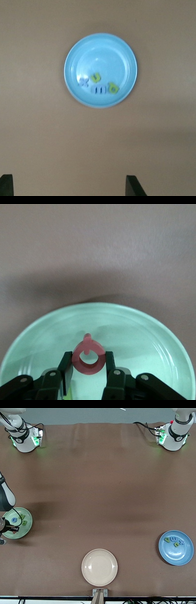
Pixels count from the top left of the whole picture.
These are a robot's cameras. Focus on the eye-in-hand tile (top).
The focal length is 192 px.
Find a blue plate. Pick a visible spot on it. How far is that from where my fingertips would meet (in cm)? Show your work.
Where the fingertips would meet: at (69, 186), depth ≈ 16.4 cm
Blue plate: at (100, 55), depth ≈ 53.6 cm
Forward = object depth − fingertip depth = 53.6 − 16.4 = 37.2 cm
Right of the fingertips ≈ 6.5 cm
Down from the fingertips ≈ -22.5 cm
Straight-line distance = √(forward² + right² + down²) = √(37.2² + 6.5² + (-22.5)²) = 44.0 cm
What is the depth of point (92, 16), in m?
0.531
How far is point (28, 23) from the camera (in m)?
0.552
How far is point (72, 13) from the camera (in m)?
0.536
